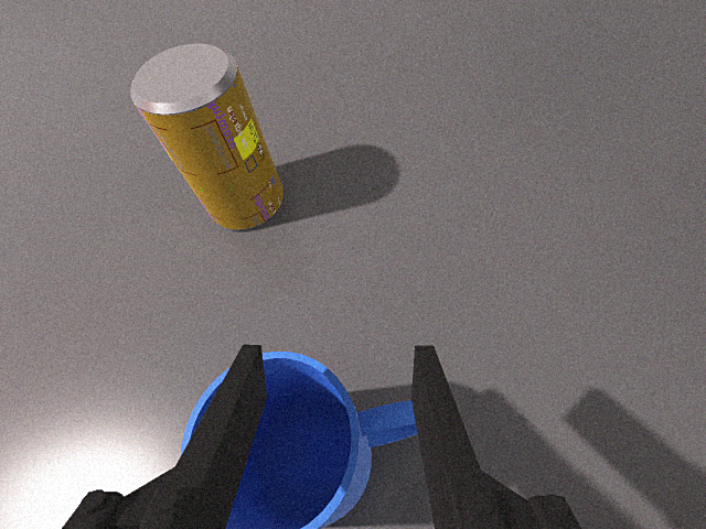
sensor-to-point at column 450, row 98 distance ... 0.38 meters
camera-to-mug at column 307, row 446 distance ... 0.23 meters
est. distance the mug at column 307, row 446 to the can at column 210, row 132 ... 0.20 meters
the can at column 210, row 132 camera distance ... 0.23 meters
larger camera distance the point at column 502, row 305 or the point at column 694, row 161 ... the point at column 694, row 161
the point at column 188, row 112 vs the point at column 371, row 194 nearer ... the point at column 188, row 112
